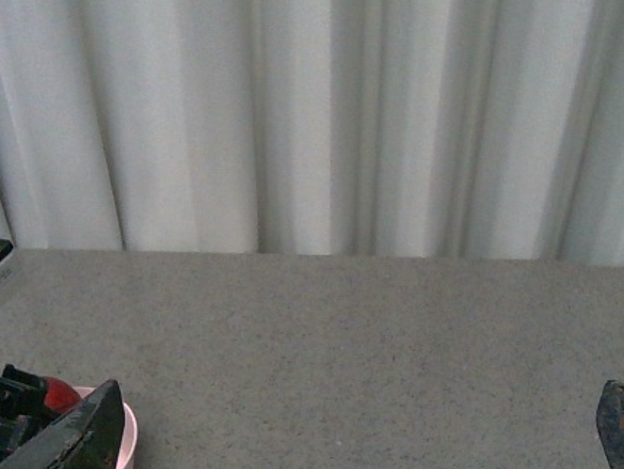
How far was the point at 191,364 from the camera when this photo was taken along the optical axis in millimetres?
538

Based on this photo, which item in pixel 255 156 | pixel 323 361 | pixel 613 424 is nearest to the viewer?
pixel 613 424

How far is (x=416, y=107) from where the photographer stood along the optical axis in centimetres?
65.8

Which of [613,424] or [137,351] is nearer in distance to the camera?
[613,424]

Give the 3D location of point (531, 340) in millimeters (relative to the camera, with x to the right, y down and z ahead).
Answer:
(218, 105, 574)

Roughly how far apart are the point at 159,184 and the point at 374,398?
37.3 centimetres

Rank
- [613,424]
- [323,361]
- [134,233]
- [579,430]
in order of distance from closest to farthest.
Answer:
1. [613,424]
2. [579,430]
3. [323,361]
4. [134,233]

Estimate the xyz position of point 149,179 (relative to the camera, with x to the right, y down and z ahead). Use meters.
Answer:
(-0.197, -0.066, 0.702)

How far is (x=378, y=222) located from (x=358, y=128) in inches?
5.07

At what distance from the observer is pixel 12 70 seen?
614 millimetres

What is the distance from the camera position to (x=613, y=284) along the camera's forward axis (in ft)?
2.188

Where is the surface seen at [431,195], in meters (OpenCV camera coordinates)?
(0.142, -0.045, 0.697)

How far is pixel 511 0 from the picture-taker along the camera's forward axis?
0.624 meters

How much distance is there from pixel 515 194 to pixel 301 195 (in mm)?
258

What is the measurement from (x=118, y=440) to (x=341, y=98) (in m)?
0.584

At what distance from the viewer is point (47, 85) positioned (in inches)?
24.64

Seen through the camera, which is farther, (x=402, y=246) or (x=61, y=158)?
(x=402, y=246)

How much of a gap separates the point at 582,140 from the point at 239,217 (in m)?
0.419

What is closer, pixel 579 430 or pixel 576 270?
pixel 579 430

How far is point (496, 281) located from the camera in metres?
0.669

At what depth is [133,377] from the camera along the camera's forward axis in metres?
0.522

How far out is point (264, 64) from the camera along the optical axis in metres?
0.653

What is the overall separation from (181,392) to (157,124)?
0.313 m
